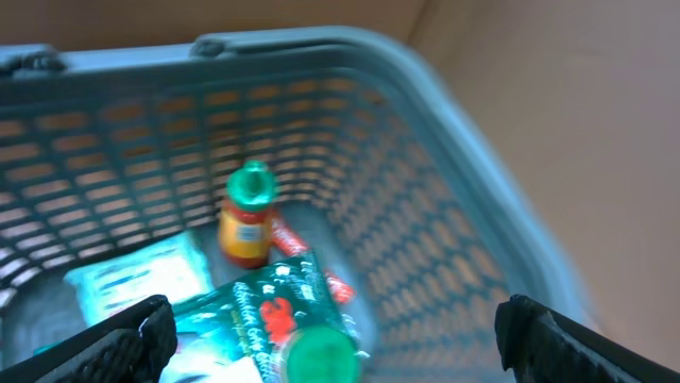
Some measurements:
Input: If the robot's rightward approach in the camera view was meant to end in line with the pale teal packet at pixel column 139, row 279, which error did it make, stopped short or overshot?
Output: Overshot.
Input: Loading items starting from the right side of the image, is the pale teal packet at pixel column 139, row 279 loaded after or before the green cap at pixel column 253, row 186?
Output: After.
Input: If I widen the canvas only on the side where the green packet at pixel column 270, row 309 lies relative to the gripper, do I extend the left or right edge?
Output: Left.
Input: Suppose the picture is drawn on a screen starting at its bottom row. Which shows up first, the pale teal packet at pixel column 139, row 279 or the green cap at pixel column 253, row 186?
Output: The pale teal packet.
